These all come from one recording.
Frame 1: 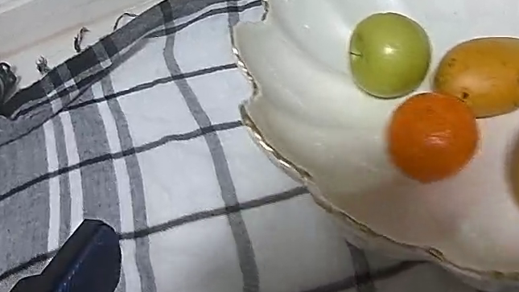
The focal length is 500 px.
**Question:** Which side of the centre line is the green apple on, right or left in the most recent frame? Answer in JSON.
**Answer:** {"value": "right"}

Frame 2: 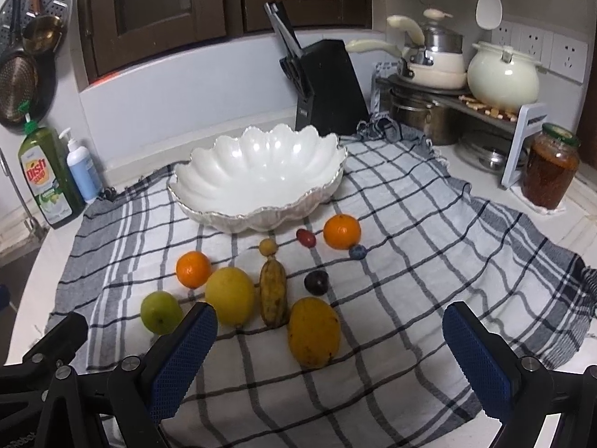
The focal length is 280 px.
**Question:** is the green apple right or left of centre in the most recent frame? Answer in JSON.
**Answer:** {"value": "left"}

